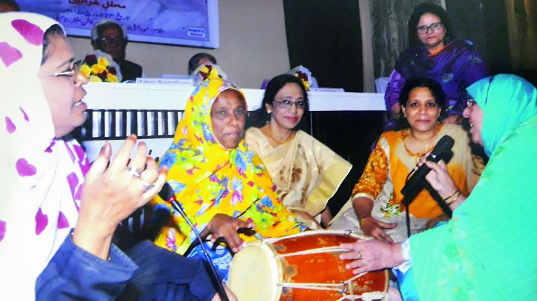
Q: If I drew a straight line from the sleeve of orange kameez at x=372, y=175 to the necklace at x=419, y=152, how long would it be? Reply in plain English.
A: Measured point to point, the sleeve of orange kameez at x=372, y=175 and the necklace at x=419, y=152 are 0.8 ft apart.
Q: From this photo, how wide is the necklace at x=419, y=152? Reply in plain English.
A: Side to side, the width of the necklace at x=419, y=152 is about 0.5 ft.
